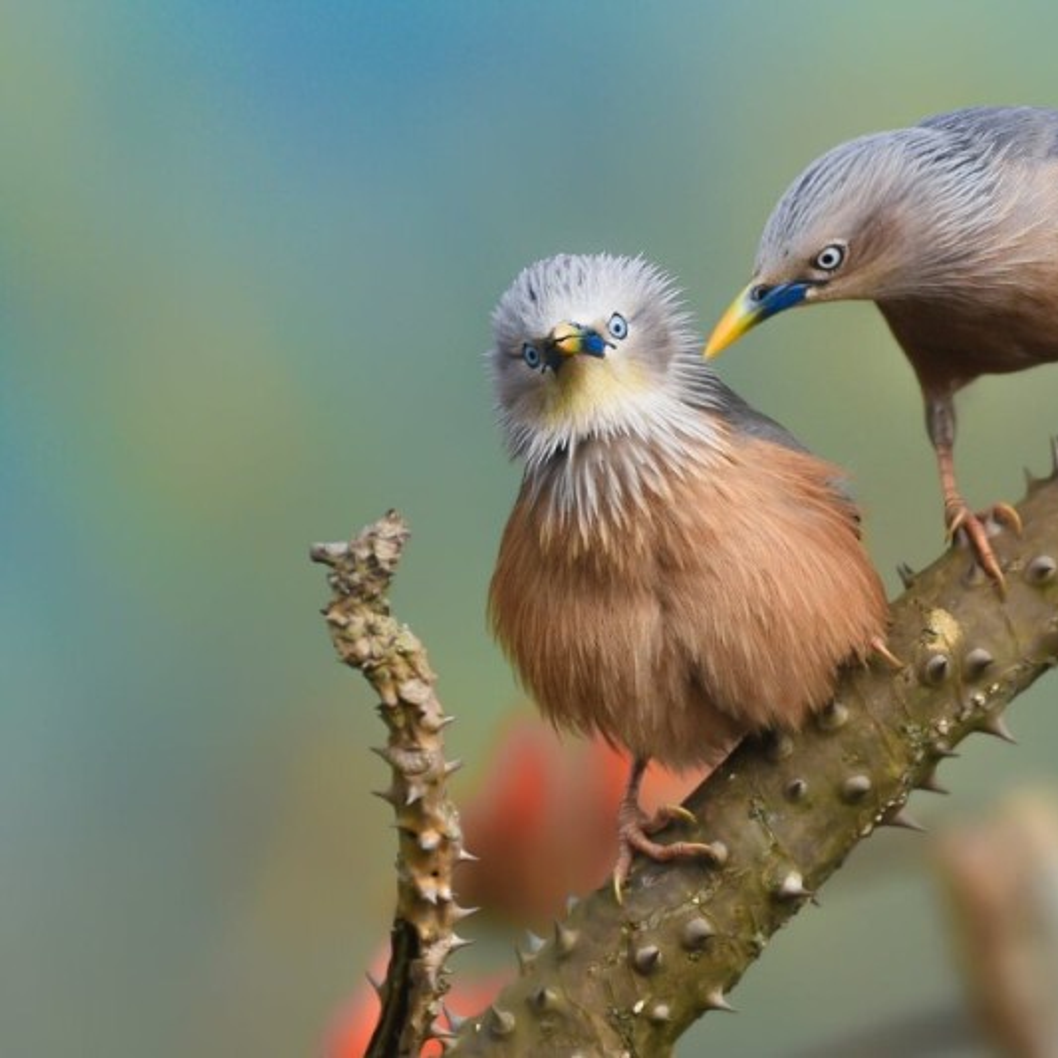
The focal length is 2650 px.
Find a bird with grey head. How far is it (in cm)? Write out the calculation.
Position in the image: (660, 534)
Endpoints: (564, 261), (707, 856)
Apparent size = sqrt((707 - 564)^2 + (856 - 261)^2) = 612 px
Physical size: about 14.0 cm
Distance from the camera = focal length * physical size / apparent size = 2650 * 14.0 / 612 = 60.6 cm
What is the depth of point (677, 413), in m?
0.599
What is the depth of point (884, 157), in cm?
61.7
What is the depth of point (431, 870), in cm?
57.5
